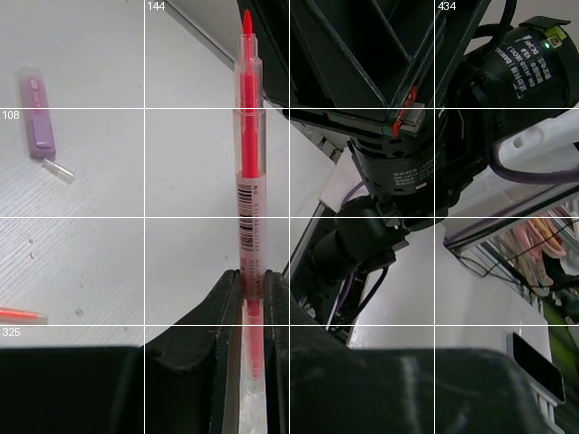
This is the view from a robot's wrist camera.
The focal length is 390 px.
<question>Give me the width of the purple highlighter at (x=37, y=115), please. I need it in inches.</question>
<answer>1.1 in</answer>
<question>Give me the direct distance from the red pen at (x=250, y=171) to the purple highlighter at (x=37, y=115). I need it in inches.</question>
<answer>15.5 in</answer>
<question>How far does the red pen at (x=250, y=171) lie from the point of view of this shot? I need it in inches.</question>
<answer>5.2 in</answer>
